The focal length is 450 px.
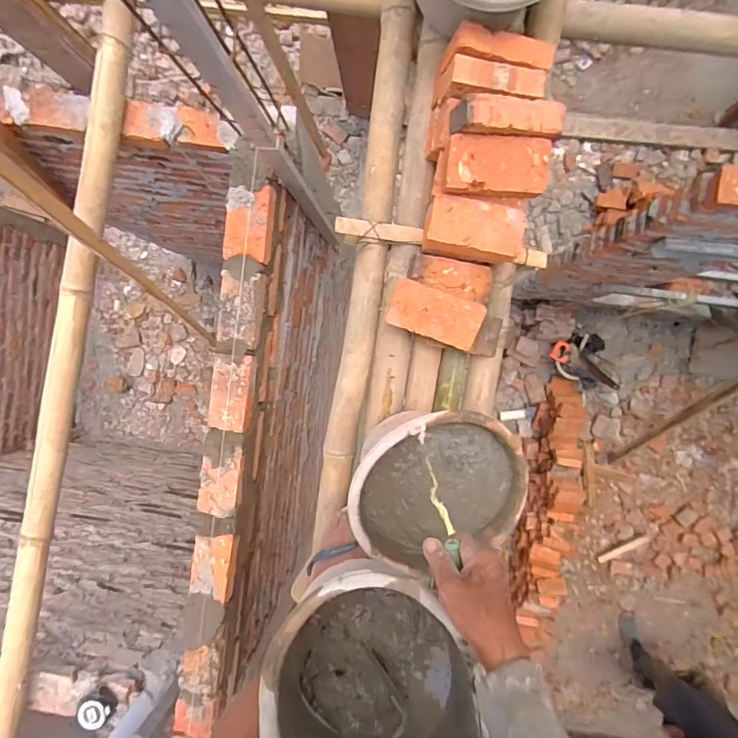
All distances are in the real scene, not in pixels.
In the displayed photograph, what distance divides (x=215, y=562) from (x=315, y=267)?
93.0 cm

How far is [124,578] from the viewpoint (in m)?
1.693

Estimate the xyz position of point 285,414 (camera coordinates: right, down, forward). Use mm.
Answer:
(-241, 132, 1305)

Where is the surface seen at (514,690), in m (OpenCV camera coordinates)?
(0.124, 0.275, 0.387)

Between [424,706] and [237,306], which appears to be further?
[237,306]

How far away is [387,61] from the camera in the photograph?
33.64 inches

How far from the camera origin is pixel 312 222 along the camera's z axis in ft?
4.375

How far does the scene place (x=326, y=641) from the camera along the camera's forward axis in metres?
0.604

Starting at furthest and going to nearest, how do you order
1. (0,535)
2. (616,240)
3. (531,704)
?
(0,535) > (616,240) > (531,704)

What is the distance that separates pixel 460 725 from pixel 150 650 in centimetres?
111.9

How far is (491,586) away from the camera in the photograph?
45.0 cm

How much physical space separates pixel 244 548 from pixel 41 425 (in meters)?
0.542

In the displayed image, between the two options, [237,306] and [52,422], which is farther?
[52,422]

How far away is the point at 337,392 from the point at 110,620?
113.6cm

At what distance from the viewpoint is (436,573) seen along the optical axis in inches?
19.29

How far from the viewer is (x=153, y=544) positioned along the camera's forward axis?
199.4cm

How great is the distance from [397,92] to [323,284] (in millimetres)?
871

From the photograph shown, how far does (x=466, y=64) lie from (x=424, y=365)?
513 mm

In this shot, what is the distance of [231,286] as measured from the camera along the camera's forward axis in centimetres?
90.2

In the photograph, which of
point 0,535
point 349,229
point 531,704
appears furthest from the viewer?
point 0,535

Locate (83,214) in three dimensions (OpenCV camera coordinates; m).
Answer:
(-0.646, -0.350, 1.025)

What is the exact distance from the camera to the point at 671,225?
1.232 meters

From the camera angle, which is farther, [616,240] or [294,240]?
[616,240]
